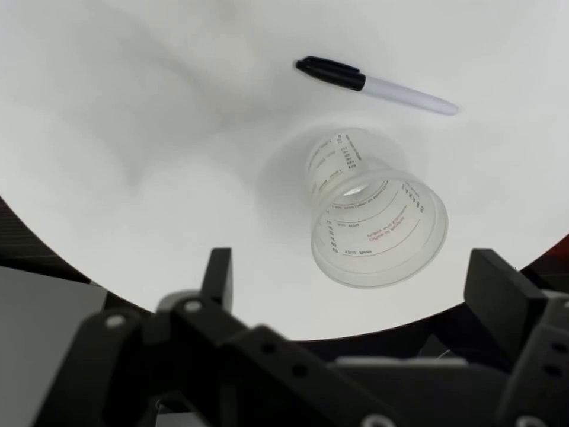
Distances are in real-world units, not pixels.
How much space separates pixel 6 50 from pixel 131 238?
18.2cm

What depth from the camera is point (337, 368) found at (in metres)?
0.094

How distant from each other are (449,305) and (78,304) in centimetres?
98.7

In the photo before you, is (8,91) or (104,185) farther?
(104,185)

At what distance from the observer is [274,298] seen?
0.467 meters

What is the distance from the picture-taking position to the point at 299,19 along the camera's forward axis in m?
0.317

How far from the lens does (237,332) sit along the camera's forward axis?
9.8 cm

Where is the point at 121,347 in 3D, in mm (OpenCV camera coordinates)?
(-36, 30, 96)

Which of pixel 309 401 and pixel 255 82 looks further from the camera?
pixel 255 82

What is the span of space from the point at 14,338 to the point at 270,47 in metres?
1.010

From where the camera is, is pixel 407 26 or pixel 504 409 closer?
pixel 504 409

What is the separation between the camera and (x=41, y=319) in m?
1.064

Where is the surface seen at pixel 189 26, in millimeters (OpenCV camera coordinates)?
(-68, -134, 310)

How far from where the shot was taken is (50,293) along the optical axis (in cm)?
113.2

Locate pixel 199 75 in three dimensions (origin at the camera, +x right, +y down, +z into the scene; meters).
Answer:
(-0.065, -0.106, 0.330)

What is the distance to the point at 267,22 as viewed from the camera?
1.035 ft

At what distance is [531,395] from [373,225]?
313 mm

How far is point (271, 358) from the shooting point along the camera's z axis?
0.088 metres

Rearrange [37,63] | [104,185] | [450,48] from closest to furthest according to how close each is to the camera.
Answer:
[37,63]
[450,48]
[104,185]

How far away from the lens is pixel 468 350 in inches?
34.84

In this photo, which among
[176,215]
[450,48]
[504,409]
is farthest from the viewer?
[176,215]

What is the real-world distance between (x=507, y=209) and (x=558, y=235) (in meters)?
0.076

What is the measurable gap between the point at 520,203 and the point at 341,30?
250 millimetres
